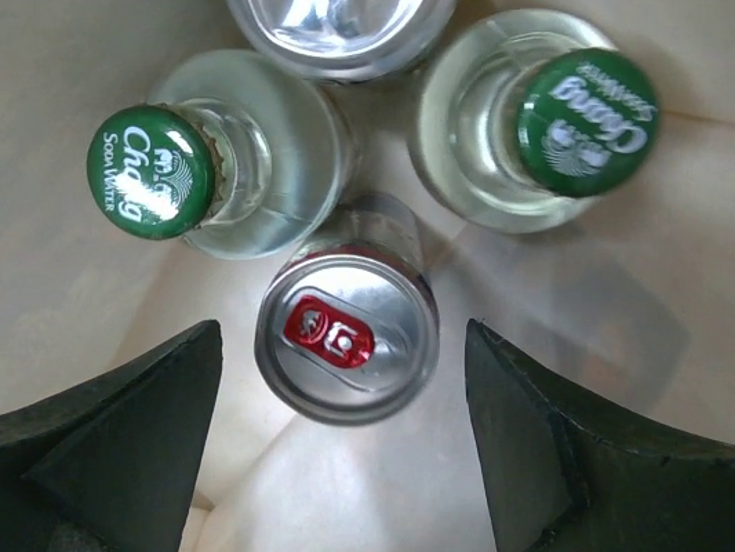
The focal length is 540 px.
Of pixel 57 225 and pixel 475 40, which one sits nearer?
pixel 475 40

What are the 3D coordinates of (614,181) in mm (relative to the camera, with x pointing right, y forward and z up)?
(46, 101, 18)

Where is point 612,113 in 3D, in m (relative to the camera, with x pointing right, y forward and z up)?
(0.044, 0.097, 0.029)

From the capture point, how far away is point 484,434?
0.123 meters

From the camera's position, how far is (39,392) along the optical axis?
237 millimetres

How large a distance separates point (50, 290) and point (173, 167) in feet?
0.411

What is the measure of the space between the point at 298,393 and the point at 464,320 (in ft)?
0.299

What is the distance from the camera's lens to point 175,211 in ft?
0.352

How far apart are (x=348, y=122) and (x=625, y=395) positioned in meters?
0.121

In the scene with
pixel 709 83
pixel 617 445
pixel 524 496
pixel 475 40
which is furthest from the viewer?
pixel 475 40

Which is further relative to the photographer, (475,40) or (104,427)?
(475,40)

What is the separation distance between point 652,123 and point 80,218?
0.575ft

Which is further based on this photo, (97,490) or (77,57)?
(77,57)

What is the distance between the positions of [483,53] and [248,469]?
26.8 cm

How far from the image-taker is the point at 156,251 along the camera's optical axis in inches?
10.24

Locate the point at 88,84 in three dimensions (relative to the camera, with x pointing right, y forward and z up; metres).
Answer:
(-0.071, 0.135, 0.049)

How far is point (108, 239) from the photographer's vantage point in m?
0.213

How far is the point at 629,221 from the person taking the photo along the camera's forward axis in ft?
0.489

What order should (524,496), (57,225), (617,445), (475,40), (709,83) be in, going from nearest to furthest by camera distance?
(617,445) < (524,496) < (709,83) < (475,40) < (57,225)

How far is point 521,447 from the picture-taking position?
94 millimetres

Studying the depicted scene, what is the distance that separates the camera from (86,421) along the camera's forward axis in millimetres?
81

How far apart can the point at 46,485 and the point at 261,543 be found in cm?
20.9

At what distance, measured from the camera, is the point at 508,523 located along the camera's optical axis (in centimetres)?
10.4
